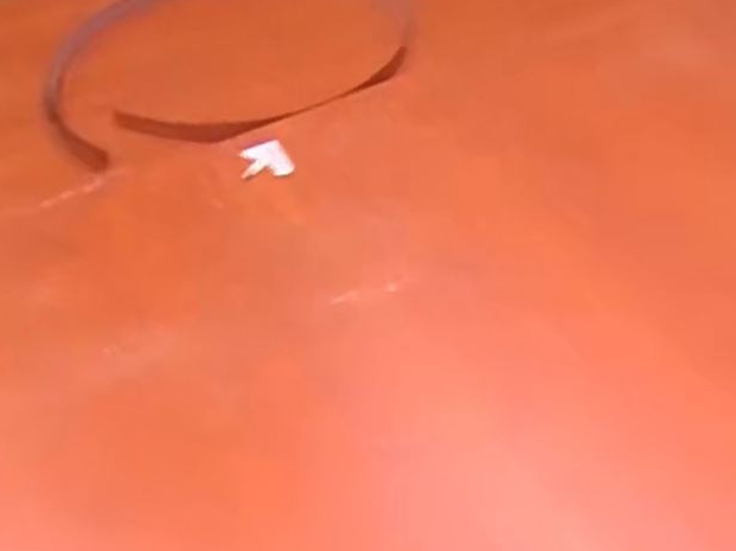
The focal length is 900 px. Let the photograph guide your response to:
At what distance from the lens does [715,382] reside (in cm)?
64.9

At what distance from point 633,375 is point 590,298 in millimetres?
73

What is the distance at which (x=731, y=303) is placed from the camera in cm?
69.8

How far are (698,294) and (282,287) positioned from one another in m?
0.324

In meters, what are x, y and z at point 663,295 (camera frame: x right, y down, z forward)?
(0.227, 0.016, 0.704)

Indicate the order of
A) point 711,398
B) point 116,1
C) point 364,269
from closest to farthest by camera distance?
point 711,398 → point 364,269 → point 116,1

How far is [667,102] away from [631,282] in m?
0.202

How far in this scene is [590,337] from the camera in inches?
27.00

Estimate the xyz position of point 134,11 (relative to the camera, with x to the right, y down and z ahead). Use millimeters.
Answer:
(-276, -312, 1066)

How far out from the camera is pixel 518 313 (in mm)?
701

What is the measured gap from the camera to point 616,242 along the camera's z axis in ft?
2.397

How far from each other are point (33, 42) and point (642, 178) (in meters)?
0.684

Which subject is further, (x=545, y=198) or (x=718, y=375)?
(x=545, y=198)

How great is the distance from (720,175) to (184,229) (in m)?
0.453

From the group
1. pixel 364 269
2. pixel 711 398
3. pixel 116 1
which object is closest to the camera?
pixel 711 398

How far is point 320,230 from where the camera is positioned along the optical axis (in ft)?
2.481

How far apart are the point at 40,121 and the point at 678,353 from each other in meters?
0.662

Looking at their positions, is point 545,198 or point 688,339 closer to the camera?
point 688,339

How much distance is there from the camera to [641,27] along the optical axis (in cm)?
89.9

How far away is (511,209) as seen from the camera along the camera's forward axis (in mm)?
746

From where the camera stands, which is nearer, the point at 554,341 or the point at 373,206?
the point at 554,341

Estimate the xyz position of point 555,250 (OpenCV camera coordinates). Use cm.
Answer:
(14.9, -2.0, 72.6)

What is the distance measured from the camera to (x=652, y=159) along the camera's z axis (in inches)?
30.48
